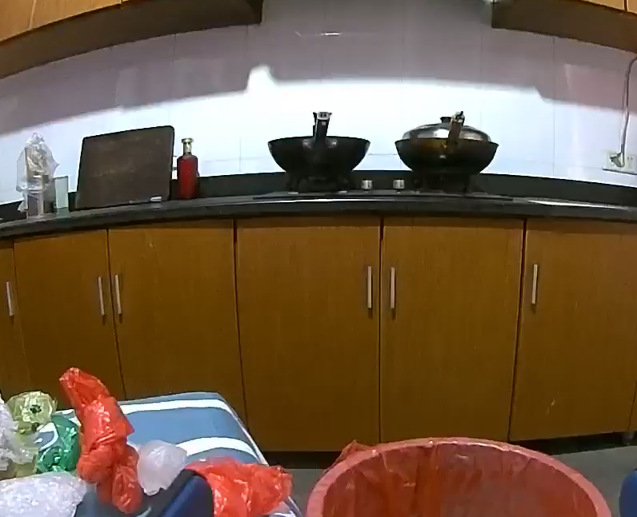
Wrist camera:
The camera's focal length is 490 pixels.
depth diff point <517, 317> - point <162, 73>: -1.9 ft.
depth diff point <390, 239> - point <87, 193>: -1.8 ft.
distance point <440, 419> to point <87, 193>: 5.0 ft.
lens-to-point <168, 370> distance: 4.3 ft.
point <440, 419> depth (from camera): 4.2 ft.
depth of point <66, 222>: 4.3 ft.
